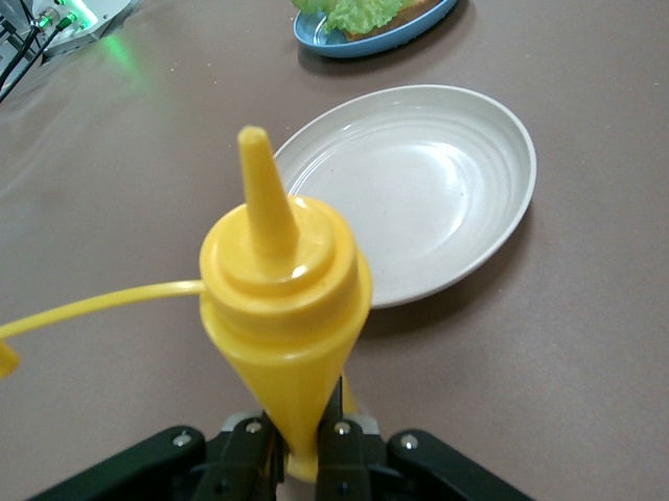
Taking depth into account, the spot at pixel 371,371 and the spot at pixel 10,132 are 77.1 cm apart.
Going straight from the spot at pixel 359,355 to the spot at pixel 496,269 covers 9.4 cm.
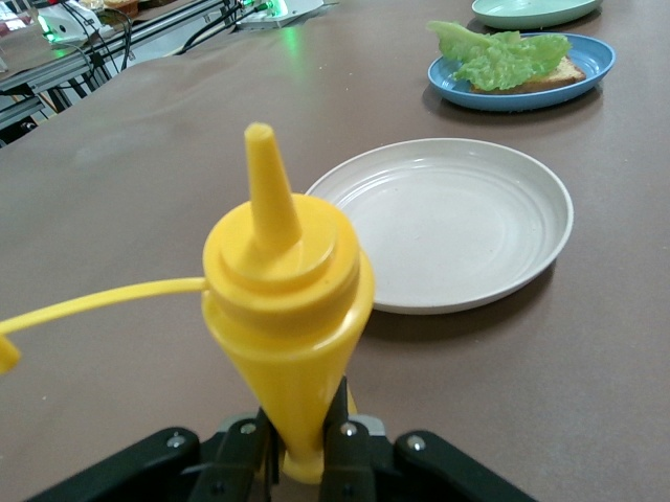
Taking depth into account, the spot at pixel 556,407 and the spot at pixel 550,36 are 40.7 cm apart.
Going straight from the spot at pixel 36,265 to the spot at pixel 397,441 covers 42.0 cm.
